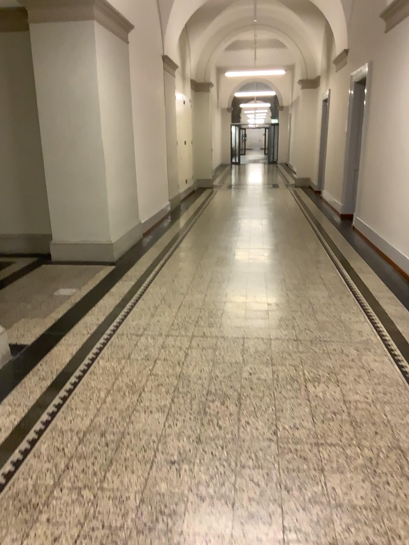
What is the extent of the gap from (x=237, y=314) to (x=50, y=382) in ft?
5.57

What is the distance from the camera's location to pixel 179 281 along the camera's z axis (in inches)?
192

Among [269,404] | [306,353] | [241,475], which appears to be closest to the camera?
[241,475]

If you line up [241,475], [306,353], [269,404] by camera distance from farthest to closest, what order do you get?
[306,353] → [269,404] → [241,475]

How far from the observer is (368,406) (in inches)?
103

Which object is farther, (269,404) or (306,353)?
(306,353)

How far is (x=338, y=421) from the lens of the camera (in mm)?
2489

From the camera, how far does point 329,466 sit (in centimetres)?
216

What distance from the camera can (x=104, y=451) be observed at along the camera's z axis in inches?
90.0

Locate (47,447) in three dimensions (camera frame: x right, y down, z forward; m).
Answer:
(-0.79, 0.88, 2.32)

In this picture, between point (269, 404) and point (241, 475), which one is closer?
point (241, 475)

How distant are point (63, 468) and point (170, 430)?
57 cm

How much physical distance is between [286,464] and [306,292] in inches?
97.5

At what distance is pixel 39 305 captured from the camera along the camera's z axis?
4.26 meters

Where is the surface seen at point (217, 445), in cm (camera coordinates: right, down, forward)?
(7, 87, 232)

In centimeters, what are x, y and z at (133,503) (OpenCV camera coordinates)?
(-30, 98, 196)

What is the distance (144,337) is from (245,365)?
2.88 ft

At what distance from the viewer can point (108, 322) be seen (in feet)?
12.6

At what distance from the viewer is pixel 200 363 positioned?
3.14 metres

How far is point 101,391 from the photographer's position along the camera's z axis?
111 inches

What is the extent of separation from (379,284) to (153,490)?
3362 millimetres

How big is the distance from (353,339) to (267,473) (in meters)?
1.61
